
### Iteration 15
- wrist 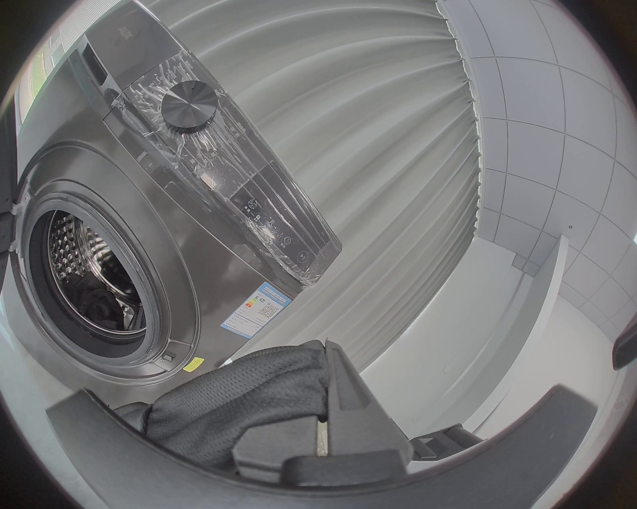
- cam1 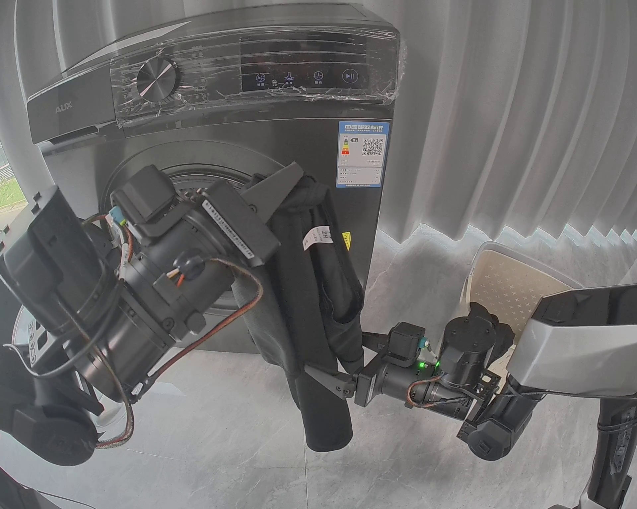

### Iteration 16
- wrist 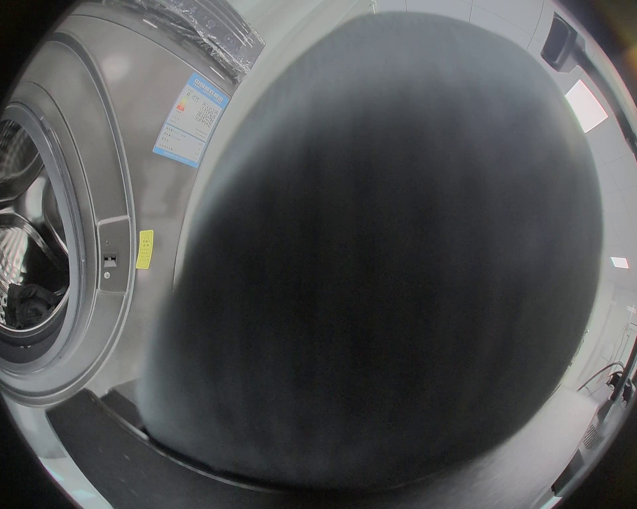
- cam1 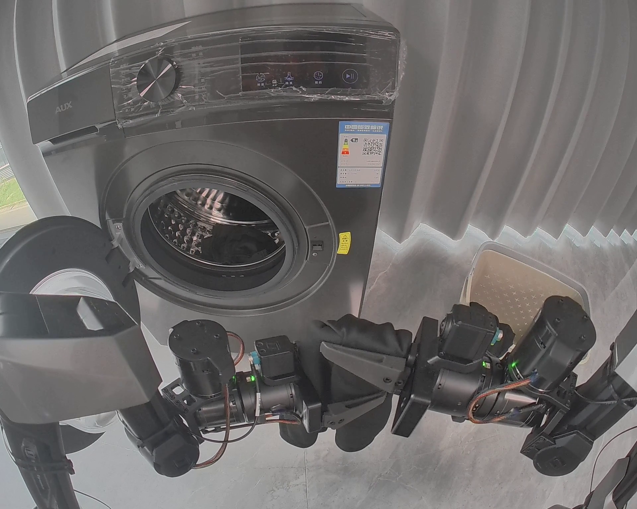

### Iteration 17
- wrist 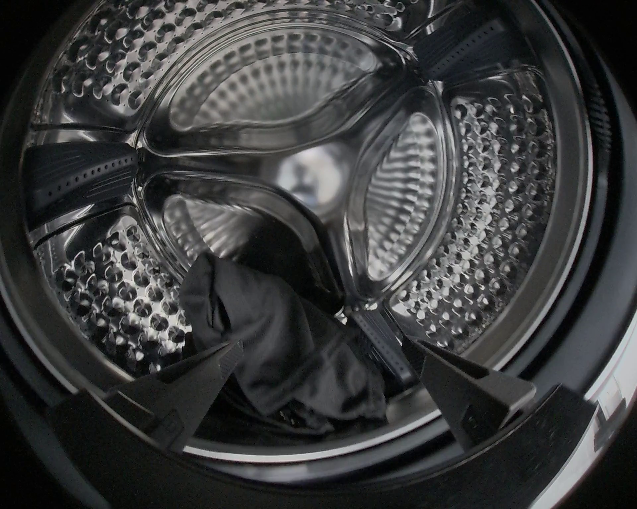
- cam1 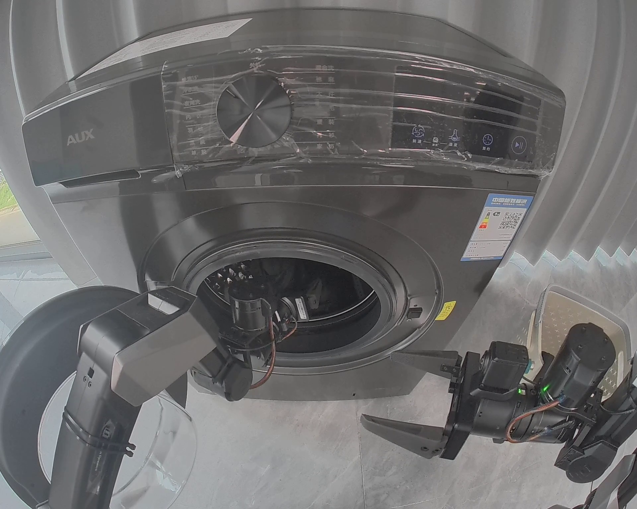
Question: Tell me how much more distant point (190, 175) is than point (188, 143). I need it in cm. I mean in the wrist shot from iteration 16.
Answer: by 2.5 cm

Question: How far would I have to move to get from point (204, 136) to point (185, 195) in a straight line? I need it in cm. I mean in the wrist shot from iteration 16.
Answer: Straight line: 8.2 cm.

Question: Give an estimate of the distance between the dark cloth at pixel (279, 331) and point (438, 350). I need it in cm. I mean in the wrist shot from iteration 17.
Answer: Estimated: 11.5 cm.

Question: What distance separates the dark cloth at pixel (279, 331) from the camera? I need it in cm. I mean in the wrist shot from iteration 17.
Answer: It's 13.5 cm away.

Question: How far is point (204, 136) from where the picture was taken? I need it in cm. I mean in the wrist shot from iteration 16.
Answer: 17.4 cm, roughly.

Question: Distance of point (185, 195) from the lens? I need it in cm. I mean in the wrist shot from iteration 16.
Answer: Around 19.2 cm.

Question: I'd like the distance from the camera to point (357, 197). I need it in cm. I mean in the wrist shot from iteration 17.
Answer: I'd estimate 21.0 cm.

